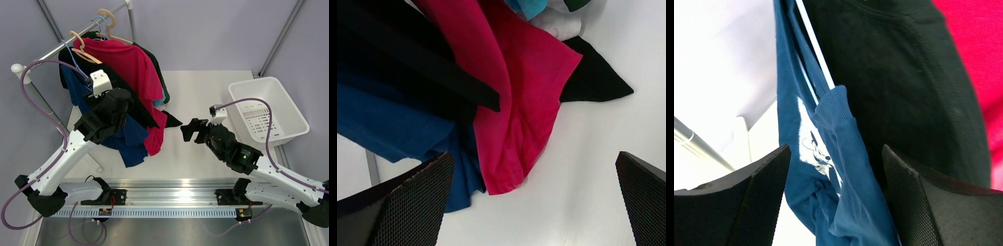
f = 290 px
Query: how much distance between gripper fingers and the shirt hems @ (518, 112)
Answer in cm.
Result: 28.2 centimeters.
